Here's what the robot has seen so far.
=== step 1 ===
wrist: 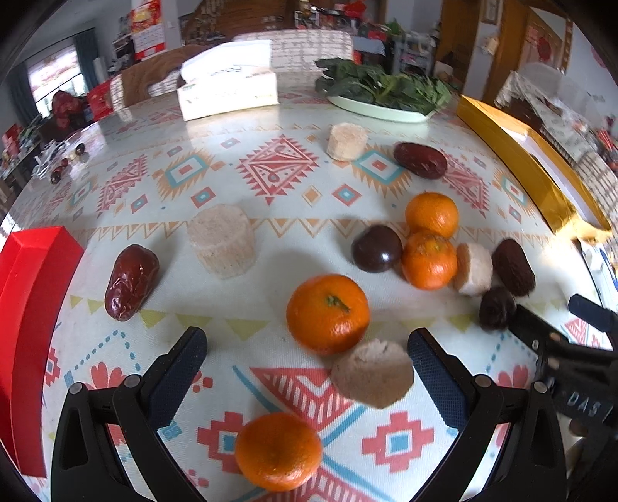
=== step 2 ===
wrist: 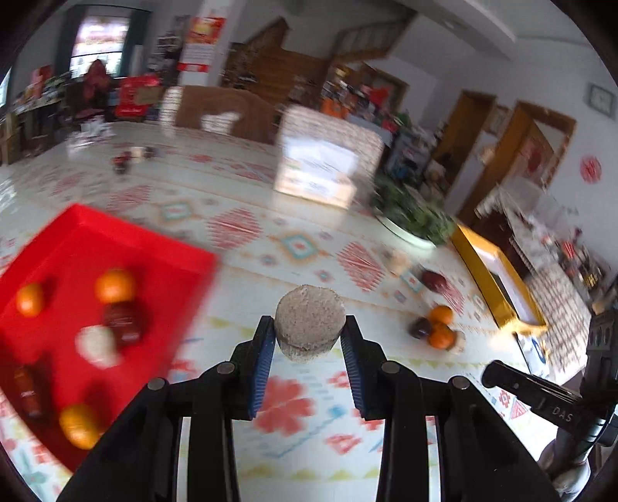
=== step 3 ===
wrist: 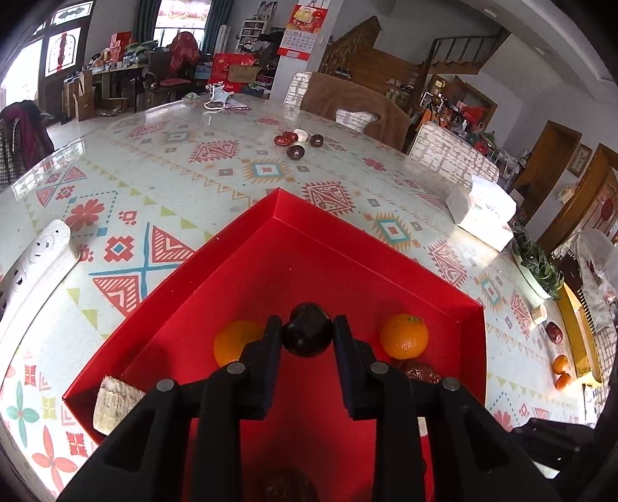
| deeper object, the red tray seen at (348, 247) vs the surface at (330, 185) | The surface at (330, 185). |
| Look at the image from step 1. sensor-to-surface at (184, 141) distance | 234 mm. |
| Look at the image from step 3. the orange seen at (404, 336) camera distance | 146 mm. |
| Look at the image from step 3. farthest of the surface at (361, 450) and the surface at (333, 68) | The surface at (333, 68). |
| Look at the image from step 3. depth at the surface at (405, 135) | 744 mm. |
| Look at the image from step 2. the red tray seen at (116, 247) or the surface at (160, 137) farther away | The surface at (160, 137). |
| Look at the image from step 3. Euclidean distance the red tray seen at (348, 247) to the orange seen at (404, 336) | 99 mm. |
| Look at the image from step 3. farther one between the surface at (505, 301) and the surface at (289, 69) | The surface at (289, 69). |
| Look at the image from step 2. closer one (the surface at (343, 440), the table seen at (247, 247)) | The surface at (343, 440). |
